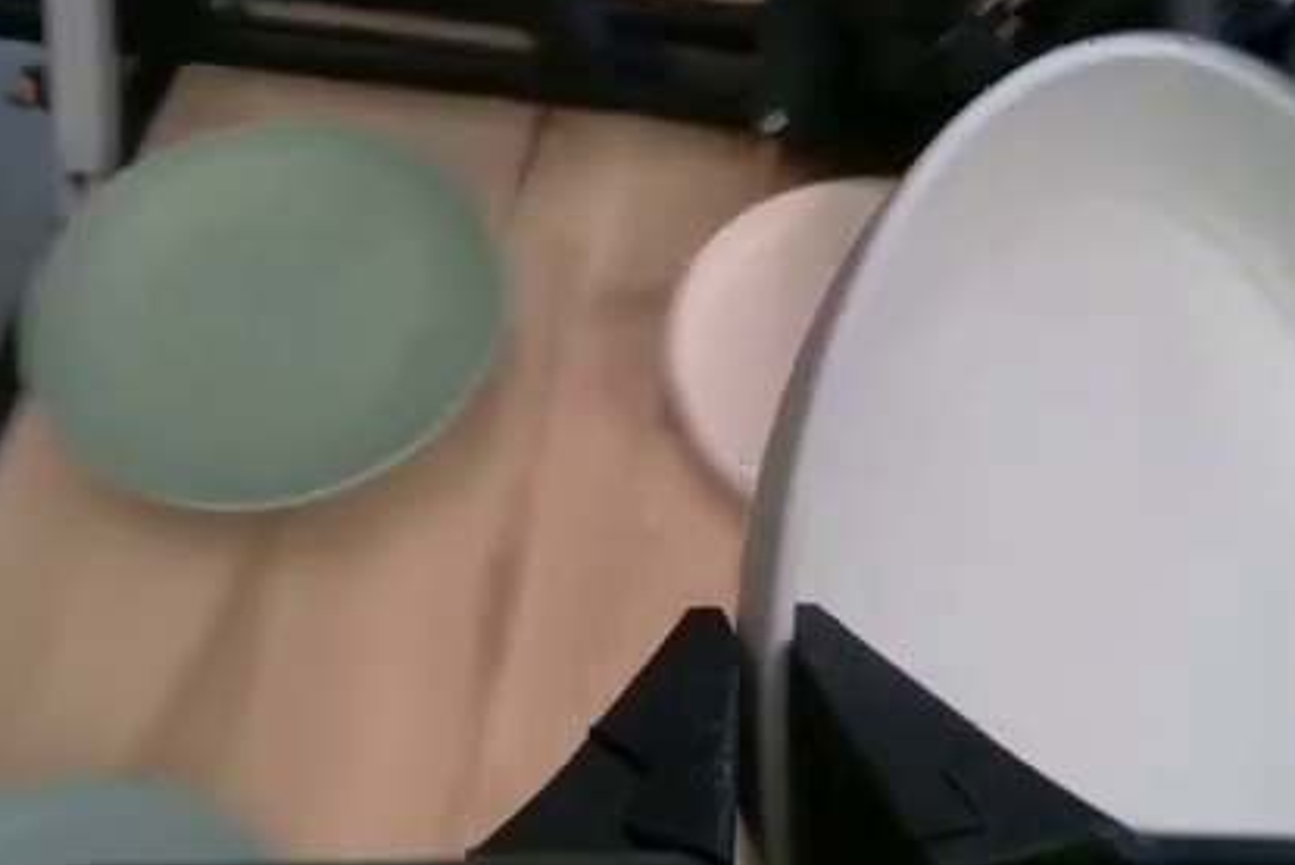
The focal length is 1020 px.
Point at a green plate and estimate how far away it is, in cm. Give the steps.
Location: (269, 307)
Edge pixels: (44, 411), (481, 220)
Apparent span = √((481 - 44)² + (411 - 220)²) = 477 px
Physical span ≈ 20.5 cm
Depth = focal length × physical span / apparent span = 1020 × 20.5 / 477 = 43.8 cm
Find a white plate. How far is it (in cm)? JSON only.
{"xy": [1143, 491], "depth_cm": 15.5}
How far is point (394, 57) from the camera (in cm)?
51.9
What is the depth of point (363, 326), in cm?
45.9
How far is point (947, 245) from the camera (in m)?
0.130
